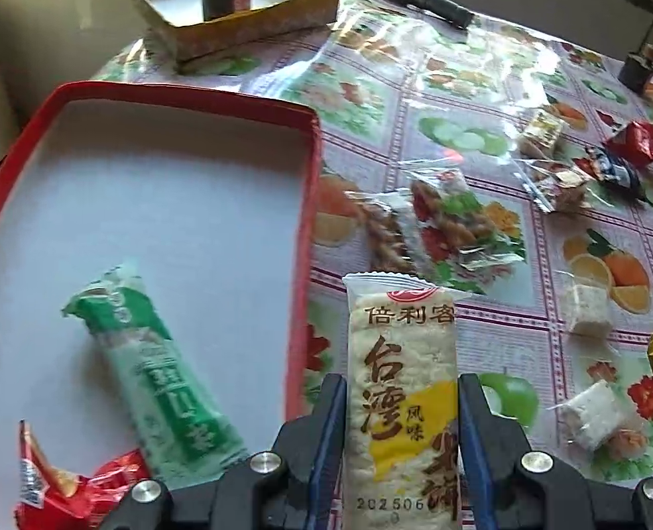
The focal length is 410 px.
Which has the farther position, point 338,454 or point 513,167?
point 513,167

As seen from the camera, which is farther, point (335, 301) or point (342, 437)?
point (335, 301)

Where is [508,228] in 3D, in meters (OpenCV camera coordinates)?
(0.135, -0.029, 0.283)

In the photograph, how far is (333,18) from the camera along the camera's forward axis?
392 millimetres

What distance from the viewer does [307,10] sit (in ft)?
1.181

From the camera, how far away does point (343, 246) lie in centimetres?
25.5

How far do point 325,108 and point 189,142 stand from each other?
124 mm

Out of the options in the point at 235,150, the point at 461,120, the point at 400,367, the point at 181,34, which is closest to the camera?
the point at 400,367

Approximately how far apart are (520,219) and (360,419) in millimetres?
243

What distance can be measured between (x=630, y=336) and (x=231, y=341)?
0.870ft

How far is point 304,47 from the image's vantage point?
36.4 cm

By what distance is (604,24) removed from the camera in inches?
38.47

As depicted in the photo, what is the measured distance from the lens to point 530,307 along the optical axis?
242mm

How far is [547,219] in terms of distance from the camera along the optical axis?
0.957ft

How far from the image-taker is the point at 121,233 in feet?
0.703

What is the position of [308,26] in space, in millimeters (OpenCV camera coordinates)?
(-29, -253, 383)

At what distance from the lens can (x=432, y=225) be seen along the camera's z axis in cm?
27.8

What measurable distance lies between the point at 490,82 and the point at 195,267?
1.312 feet

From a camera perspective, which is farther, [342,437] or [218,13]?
[218,13]

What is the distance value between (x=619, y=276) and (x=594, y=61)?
52.1cm

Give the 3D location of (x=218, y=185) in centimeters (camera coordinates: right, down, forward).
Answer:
(-6.7, -4.8, 24.0)

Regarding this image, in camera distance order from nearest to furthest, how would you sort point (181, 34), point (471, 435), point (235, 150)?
point (471, 435) < point (235, 150) < point (181, 34)

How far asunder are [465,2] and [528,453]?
1.370m
